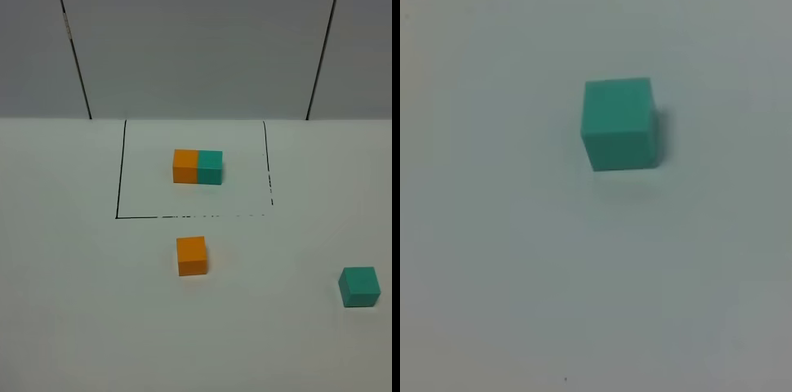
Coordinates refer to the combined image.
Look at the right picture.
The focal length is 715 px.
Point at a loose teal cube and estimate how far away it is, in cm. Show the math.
Location: (620, 124)
Edge pixels: (617, 79), (623, 169)
Span in the image = sqrt((623 - 617)^2 + (169 - 79)^2) = 90 px
Real span ≈ 5.4 cm
Depth = focal length * real span / span in the image = 715 * 5.4 / 90 = 42.9 cm
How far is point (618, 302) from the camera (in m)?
0.38
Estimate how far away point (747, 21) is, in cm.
49.6
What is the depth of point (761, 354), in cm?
34.6
